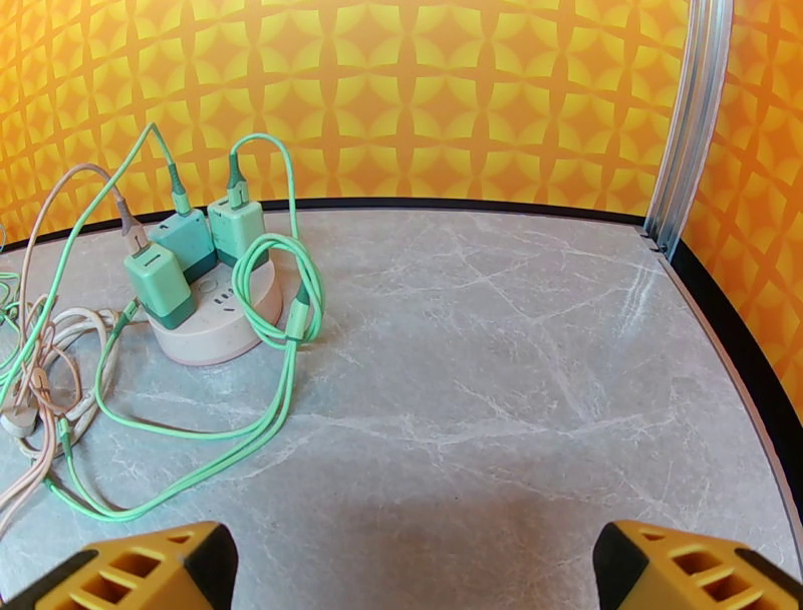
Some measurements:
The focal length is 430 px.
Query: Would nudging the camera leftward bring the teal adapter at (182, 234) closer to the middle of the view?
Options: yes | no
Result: yes
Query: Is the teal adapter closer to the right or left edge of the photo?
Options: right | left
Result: left
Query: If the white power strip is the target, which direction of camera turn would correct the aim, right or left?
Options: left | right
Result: left
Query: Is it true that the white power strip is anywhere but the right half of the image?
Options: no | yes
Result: yes
